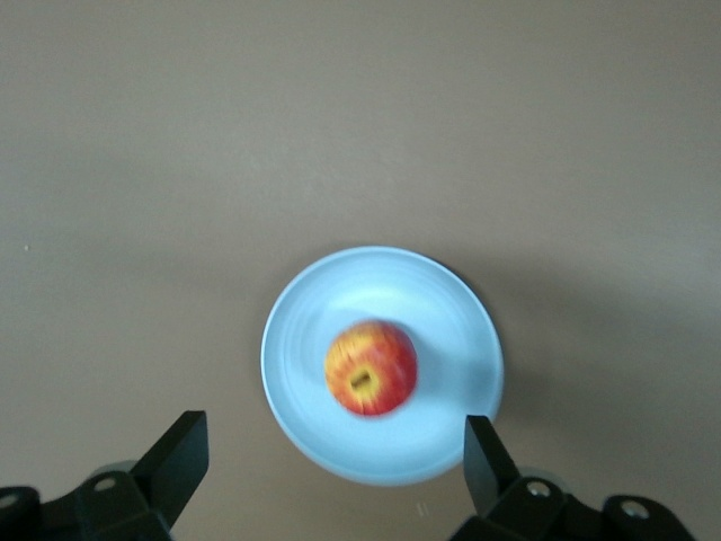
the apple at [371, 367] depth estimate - 32.5 centimeters.
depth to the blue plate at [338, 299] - 37.7 centimeters.
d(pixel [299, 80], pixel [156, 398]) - 32.8 centimeters.
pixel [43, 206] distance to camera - 42.5 centimeters.
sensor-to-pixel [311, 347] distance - 38.5 centimeters.
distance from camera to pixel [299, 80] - 37.2 centimeters.
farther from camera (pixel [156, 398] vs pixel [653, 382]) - Pixel [156, 398].
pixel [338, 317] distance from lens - 38.0 centimeters.
